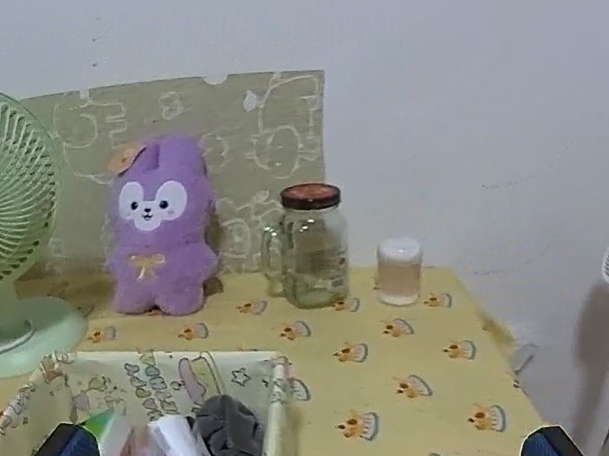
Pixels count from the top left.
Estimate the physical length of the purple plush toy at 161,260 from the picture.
Around 0.222 metres long.

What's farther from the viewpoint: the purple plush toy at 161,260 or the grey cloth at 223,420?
It would be the purple plush toy.

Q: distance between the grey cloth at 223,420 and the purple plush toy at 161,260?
Roughly 0.320 metres in a straight line.

